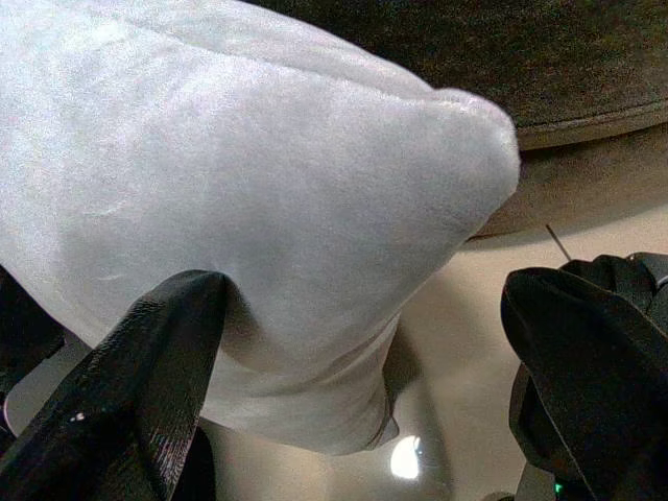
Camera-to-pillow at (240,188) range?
8.3cm
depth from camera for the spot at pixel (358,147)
7.2cm
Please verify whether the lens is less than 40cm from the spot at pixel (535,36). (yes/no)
yes
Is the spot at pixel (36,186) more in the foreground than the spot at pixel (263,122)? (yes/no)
no
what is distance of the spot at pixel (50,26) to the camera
11.1cm
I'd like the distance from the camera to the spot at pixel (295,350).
10.7cm
